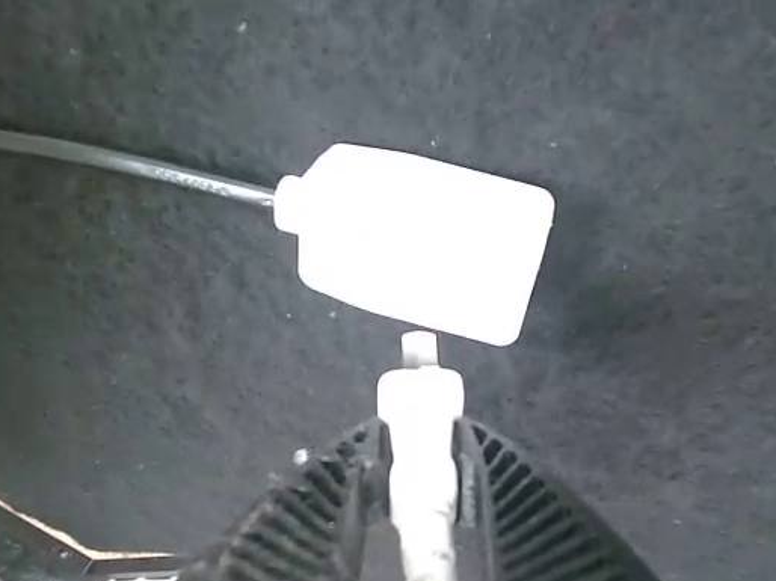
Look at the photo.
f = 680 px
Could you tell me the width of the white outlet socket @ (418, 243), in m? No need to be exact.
Looks like 0.03 meters.
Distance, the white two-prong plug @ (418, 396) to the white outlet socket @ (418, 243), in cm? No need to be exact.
Straight line: 3 centimeters.
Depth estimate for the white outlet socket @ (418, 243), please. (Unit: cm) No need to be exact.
Maybe 14 centimeters.
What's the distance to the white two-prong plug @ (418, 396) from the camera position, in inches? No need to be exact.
That's 5 inches.
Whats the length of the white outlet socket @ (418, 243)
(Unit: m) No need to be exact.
I'd put the white outlet socket @ (418, 243) at 0.06 meters.
